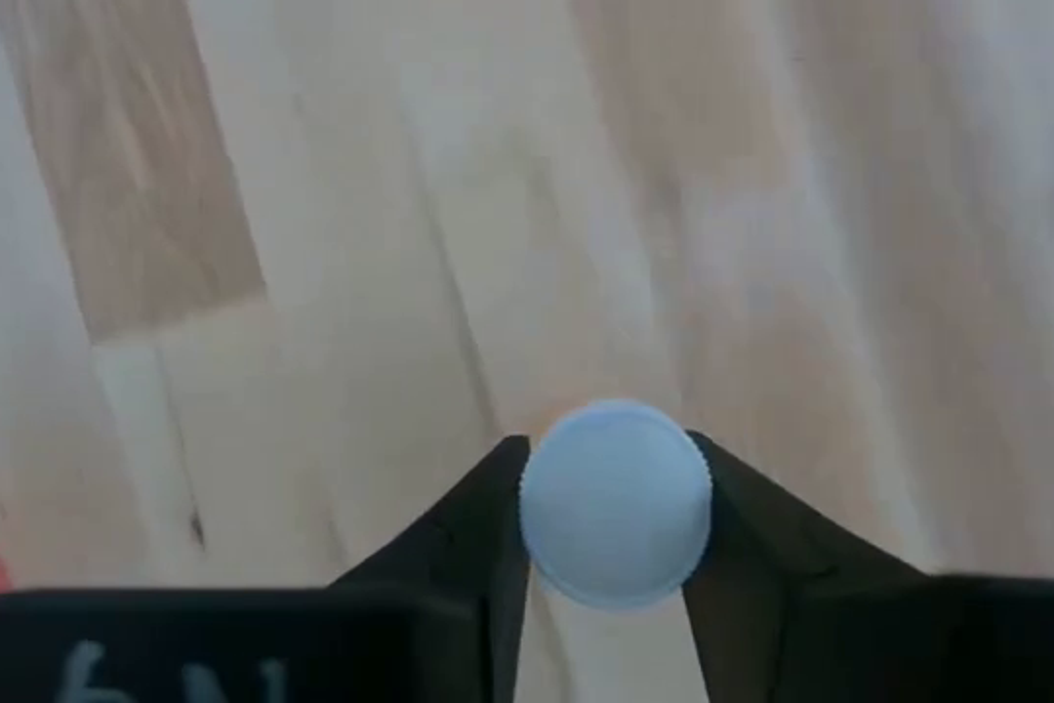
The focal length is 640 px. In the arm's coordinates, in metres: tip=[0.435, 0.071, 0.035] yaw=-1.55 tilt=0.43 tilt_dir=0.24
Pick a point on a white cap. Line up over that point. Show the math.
White cap: at (613, 479)
Going straight down, the gripper lands at: (595, 463)
Offset right in the image: about 0.002 m
Offset up in the image: about 0.000 m
Image right, in the arm's axes = (cos(yaw), sin(yaw)) = (cos(-1.55), sin(-1.55)) = (0.021, -1.000)
Image up, in the arm's axes = (-sin(yaw), cos(yaw)) = (1.000, 0.021)
Move = offset right * image right + offset up * image up = 0.002 * (0.021, -1.000) + 0.000 * (1.000, 0.021) = (0.000, -0.002) m
New position = tip + move = (0.435, 0.071) + (0.000, -0.002) = (0.435, 0.069) m
Length of the move = sqrt(0.000^2 + (-0.002)^2) = 0.002 m
Lined up before moving (within 0.02 m)? 0.002 < 0.02, so yes
